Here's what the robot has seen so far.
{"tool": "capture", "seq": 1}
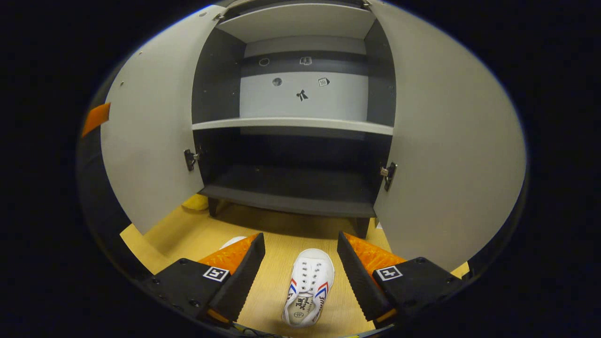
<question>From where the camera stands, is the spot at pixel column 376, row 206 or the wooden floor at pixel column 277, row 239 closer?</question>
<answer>That's the spot at pixel column 376, row 206.</answer>
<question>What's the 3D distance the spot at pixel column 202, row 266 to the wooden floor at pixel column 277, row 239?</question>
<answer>Approximately 321 millimetres.</answer>
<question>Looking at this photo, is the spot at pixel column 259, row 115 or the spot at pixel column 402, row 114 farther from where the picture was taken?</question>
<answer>I think the spot at pixel column 259, row 115.</answer>
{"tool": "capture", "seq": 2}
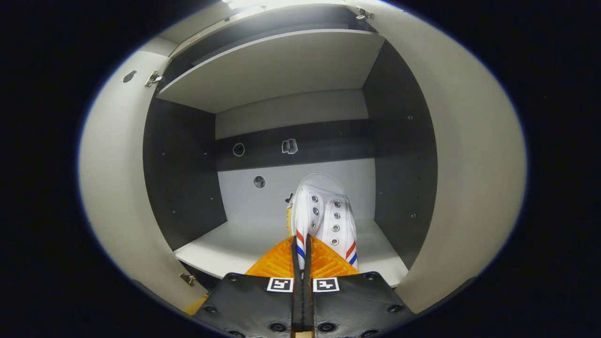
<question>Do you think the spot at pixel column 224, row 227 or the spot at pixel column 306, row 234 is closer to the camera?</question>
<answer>I'd say the spot at pixel column 306, row 234.</answer>
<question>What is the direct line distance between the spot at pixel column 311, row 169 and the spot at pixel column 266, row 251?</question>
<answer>approx 261 millimetres</answer>
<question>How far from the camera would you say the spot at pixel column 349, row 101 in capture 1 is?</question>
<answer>The spot at pixel column 349, row 101 in capture 1 sits about 450 millimetres away.</answer>
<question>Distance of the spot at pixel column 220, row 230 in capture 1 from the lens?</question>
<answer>It's roughly 359 millimetres from the lens.</answer>
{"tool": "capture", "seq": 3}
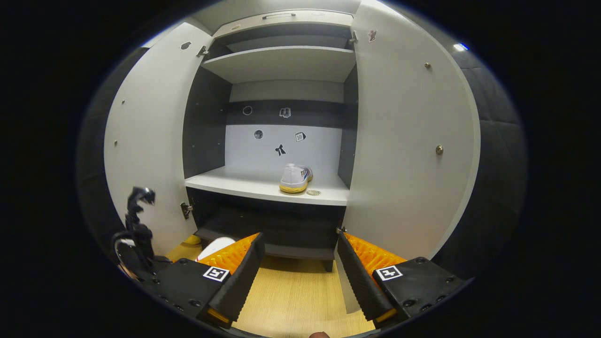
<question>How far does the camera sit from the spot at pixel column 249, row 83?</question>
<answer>It's 513 millimetres away.</answer>
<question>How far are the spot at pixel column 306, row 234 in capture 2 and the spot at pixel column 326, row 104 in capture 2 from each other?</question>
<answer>I'd say 365 millimetres.</answer>
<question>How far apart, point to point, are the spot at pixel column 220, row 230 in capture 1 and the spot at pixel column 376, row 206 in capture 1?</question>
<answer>Straight line: 419 millimetres.</answer>
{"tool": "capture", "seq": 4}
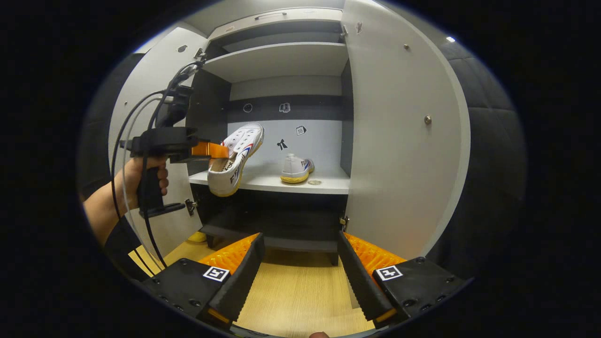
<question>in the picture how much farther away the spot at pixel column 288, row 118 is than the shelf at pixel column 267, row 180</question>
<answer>Estimated 154 millimetres.</answer>
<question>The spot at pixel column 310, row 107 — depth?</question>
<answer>Looks like 535 millimetres.</answer>
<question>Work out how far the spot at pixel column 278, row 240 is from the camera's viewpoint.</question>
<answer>About 389 millimetres from the camera.</answer>
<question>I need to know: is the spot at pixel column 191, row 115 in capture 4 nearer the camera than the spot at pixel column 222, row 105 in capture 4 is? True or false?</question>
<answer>true</answer>
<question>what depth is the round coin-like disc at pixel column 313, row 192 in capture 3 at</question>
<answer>378 millimetres, roughly.</answer>
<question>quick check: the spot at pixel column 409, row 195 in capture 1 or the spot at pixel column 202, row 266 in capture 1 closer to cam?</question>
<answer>The spot at pixel column 202, row 266 in capture 1 is the nearer one.</answer>
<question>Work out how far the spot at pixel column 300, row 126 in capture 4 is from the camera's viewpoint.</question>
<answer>It's about 558 millimetres away.</answer>
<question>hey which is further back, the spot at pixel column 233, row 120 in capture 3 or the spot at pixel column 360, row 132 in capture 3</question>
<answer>The spot at pixel column 233, row 120 in capture 3 lies farther out.</answer>
